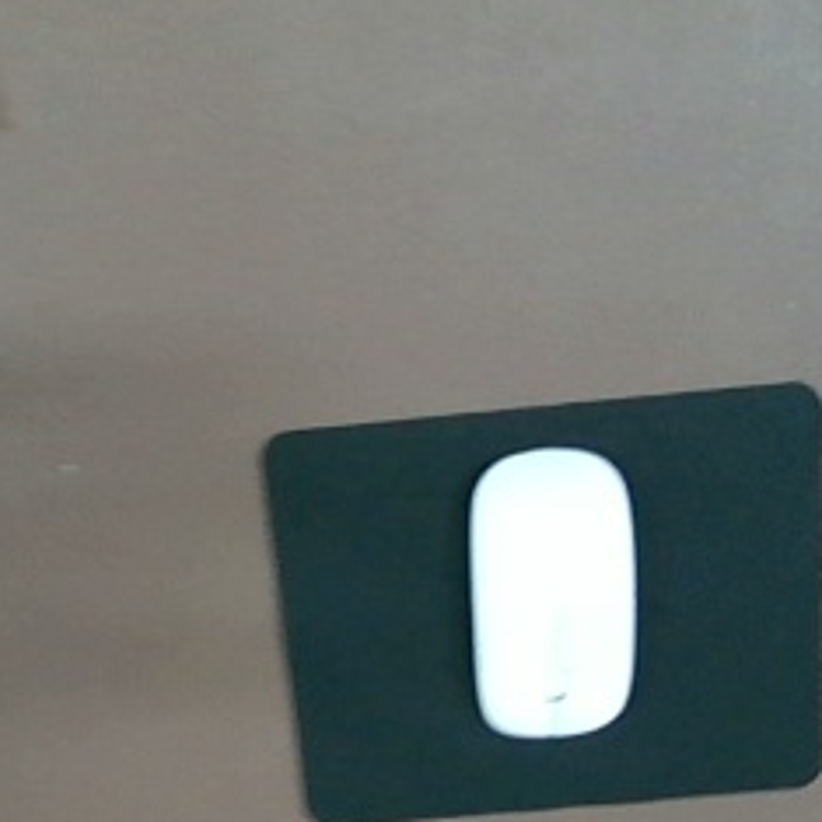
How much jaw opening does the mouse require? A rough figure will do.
about 6 cm

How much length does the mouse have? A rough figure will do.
about 11 cm

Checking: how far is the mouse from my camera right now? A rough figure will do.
about 50 cm

